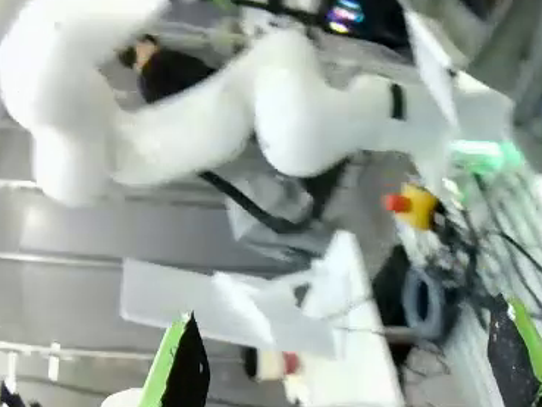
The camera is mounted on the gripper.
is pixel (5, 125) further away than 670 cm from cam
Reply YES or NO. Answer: NO.
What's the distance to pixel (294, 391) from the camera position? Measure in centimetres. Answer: Pixel (294, 391) sits about 128.6 cm away.
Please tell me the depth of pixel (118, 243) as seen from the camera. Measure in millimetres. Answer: Estimated at 3280 mm.
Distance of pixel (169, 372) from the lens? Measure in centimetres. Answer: Approximately 12.3 cm.
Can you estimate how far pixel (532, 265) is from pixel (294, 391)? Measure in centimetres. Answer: Best guess: 76.3 cm.
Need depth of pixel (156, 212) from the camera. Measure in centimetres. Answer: 357.7 cm or so.
